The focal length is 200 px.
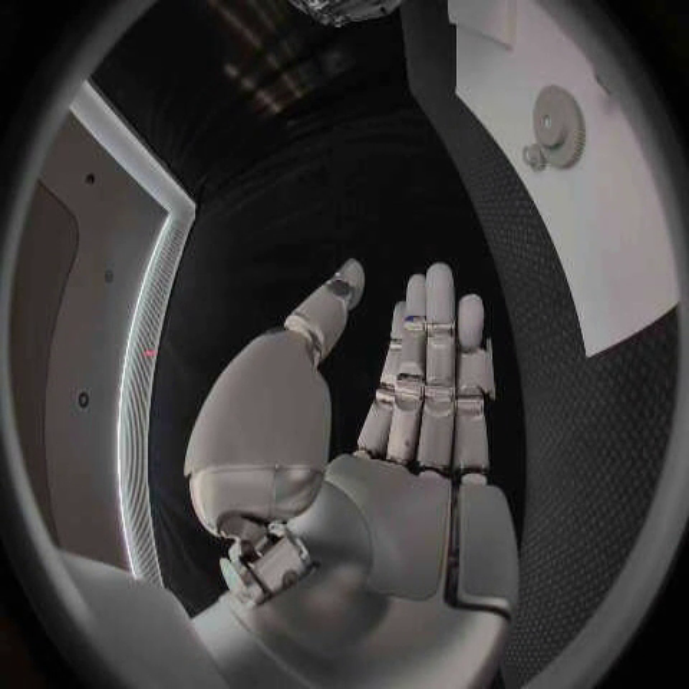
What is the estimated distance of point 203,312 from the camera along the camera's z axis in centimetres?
81.1

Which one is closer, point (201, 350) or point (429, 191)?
point (429, 191)

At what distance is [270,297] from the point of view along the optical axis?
66.5 cm

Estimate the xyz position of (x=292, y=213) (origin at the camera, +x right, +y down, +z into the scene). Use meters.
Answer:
(-0.230, -0.437, 0.720)

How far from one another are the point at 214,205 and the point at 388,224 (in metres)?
1.175

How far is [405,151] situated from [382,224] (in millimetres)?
327

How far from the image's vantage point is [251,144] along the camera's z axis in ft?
2.900

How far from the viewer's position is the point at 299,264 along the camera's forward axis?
25.67 inches

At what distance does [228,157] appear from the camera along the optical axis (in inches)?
36.19

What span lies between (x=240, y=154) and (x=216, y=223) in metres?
0.408

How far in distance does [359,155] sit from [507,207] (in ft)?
2.388

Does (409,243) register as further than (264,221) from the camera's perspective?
No

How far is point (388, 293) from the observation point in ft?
1.780

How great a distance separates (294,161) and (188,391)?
1041mm

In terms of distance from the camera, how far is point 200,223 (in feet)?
3.386

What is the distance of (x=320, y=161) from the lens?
0.736 meters

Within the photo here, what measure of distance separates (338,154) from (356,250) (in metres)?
0.460

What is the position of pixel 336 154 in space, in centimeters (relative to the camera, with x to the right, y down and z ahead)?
(-5.1, -68.1, 71.6)

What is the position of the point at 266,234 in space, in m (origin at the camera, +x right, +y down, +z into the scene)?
(-0.348, -0.379, 0.745)

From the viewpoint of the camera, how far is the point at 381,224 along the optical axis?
584 millimetres
